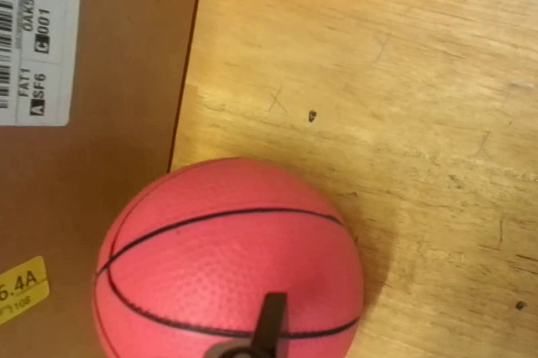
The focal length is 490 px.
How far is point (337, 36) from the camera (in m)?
0.248
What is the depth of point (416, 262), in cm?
25.6
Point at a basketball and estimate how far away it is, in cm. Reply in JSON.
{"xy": [229, 235], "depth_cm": 17.8}
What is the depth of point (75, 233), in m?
0.244
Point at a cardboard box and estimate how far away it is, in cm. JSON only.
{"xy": [16, 191], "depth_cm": 20.4}
